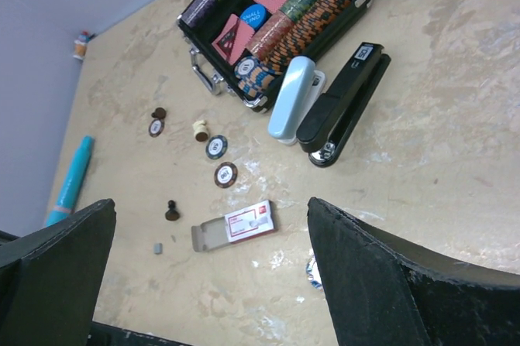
The sideways correction needed to align the end effector with the stapler at pixel (334, 114) is 13.5 centimetres to the right.
Along the tool axis, the stapler at pixel (334, 114) sits beyond the tool tip by 20.7 centimetres.
